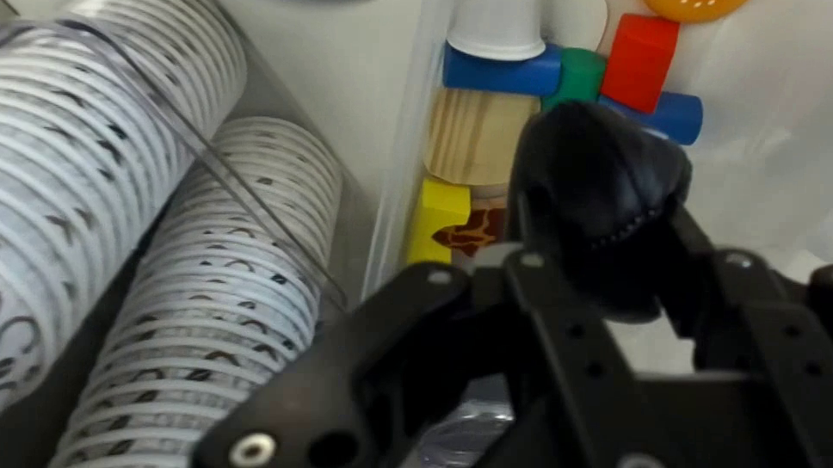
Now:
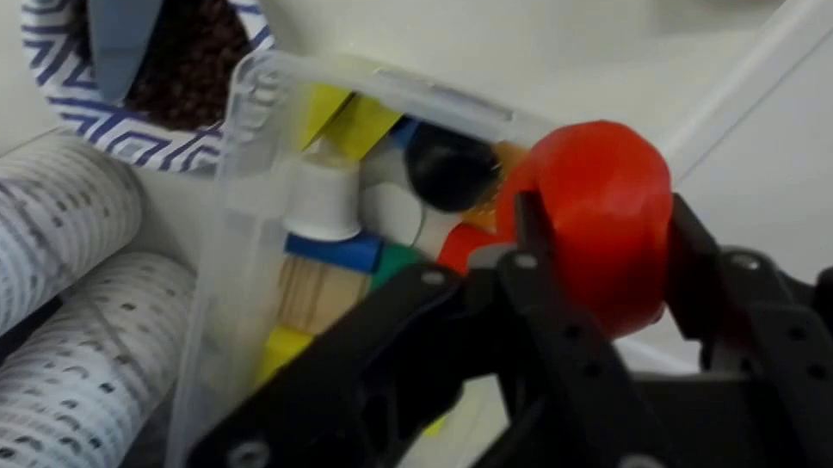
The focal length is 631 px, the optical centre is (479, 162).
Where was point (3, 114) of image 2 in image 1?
out of view
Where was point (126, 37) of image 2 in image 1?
out of view
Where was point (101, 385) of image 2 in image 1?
[271, 278]
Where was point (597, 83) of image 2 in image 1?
out of view
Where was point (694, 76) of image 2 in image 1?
out of view
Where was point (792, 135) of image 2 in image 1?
out of view
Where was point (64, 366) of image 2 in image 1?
[223, 262]
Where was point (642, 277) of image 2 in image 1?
moved
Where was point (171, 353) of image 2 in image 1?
[325, 229]
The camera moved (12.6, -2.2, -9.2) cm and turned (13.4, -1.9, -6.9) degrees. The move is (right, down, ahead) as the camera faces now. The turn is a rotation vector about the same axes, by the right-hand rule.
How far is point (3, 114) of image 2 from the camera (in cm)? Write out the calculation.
Same point in image 1: out of view, so can't triangulate
Depth by eye ≈ 43.5 cm
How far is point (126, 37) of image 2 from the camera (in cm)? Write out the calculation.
Same point in image 1: out of view, so can't triangulate
Depth by eye ≈ 36.8 cm
